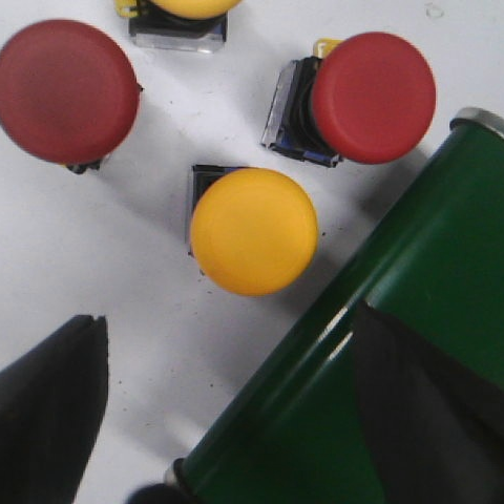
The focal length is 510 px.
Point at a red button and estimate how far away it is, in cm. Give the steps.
Location: (64, 84)
Endpoints: (42, 157), (86, 26)
Apparent span = √((86 - 42)² + (157 - 26)²) = 138 px
Physical span ≈ 3.7 cm
Distance from the camera = focal length · physical span / apparent span = 510 · 3.7 / 138 = 13.7 cm
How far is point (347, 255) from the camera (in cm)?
23.8
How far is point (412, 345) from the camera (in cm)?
10.1
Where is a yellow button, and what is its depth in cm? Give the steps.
Location: (255, 219)
Endpoints: (254, 168), (254, 295)
Apparent span = 295 - 168 = 127 px
Physical span ≈ 3.8 cm
Distance from the camera = focal length · physical span / apparent span = 510 · 3.8 / 127 = 15.3 cm
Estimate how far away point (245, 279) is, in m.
0.153
